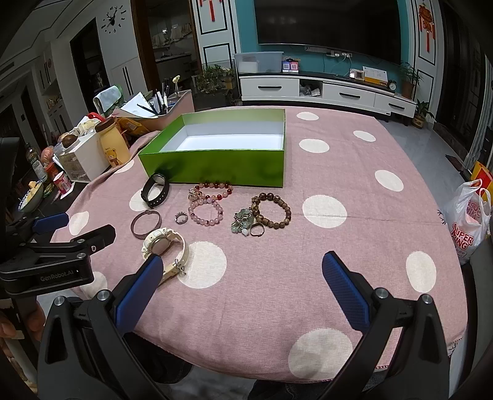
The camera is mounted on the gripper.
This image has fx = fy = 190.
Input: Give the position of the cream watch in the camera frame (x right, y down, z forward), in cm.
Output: -10.9, 6.4, 24.1
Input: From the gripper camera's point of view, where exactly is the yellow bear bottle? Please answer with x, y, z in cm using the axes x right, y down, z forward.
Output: -35.0, -14.8, 40.8
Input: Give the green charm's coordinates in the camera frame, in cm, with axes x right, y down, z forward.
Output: -0.2, 3.1, 26.8
